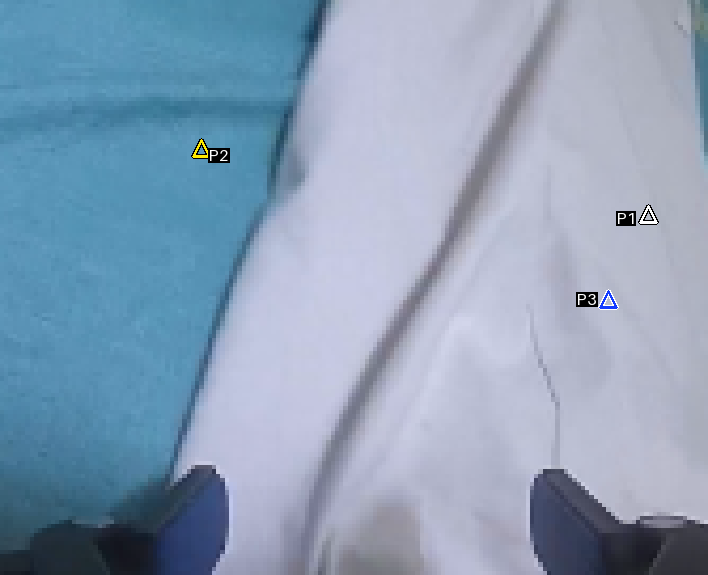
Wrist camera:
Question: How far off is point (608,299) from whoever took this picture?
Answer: I'd estimate 12.4 in.

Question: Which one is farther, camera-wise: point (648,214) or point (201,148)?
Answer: Looks like point (648,214).

